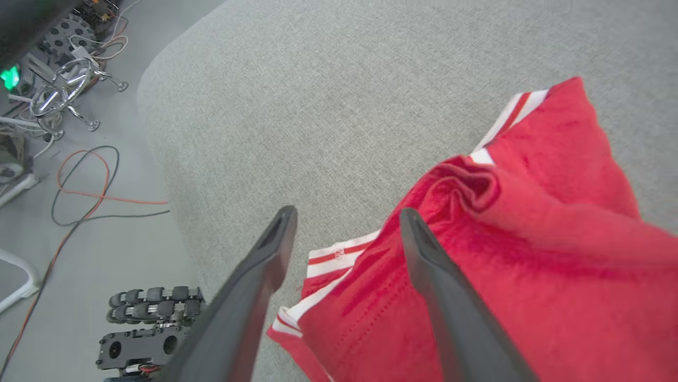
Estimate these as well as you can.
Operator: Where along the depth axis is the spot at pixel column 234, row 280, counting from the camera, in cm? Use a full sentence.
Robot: The camera is separated from the spot at pixel column 234, row 280 by 7.2 centimetres.
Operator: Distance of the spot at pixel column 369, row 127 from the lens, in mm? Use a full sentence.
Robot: From where the picture was taken, the spot at pixel column 369, row 127 is about 184 millimetres away.
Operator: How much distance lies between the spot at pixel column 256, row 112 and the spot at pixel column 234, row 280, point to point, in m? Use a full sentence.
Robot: Measured point to point, the spot at pixel column 256, row 112 and the spot at pixel column 234, row 280 are 0.188 metres apart.
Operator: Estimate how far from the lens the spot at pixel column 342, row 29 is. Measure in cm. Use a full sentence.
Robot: The spot at pixel column 342, row 29 sits 23.7 centimetres from the camera.
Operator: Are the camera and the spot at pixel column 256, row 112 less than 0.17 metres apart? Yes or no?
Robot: No
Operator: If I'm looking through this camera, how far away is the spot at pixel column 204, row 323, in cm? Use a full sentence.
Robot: The estimated depth of the spot at pixel column 204, row 323 from the camera is 6.0 centimetres.
